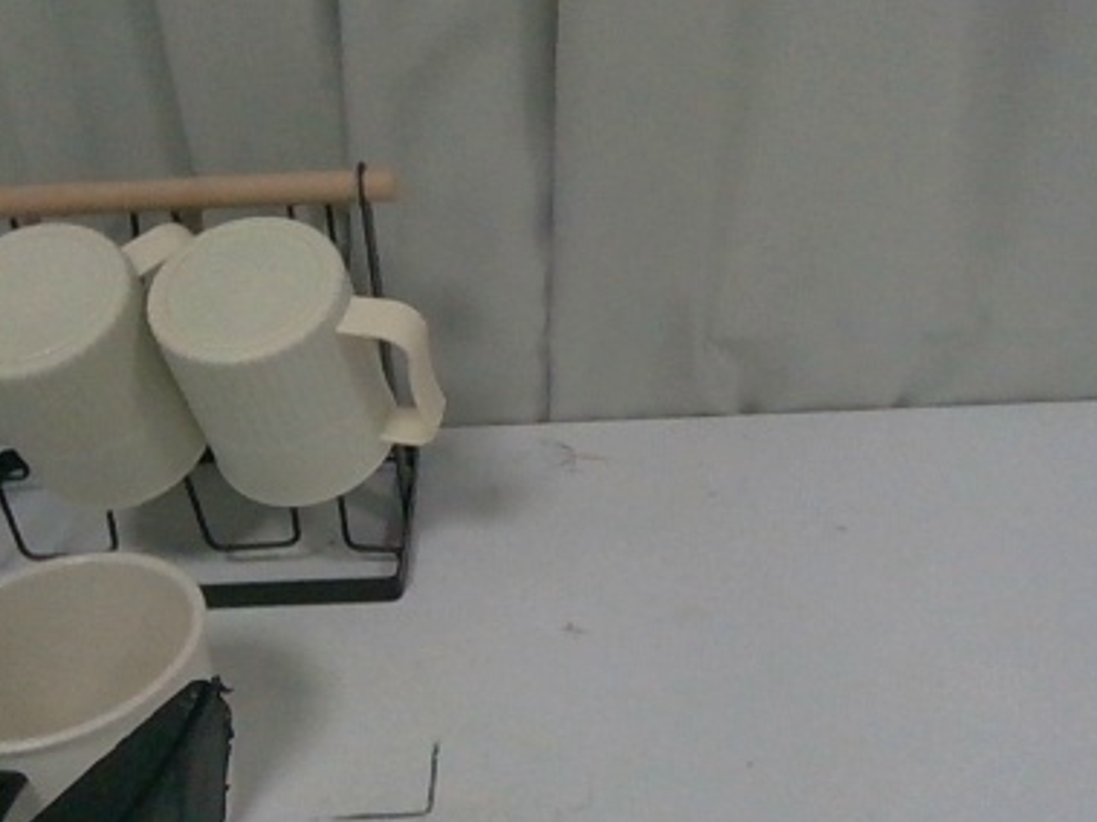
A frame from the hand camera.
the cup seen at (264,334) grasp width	0.089 meters.
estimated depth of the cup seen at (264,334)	0.415 meters.
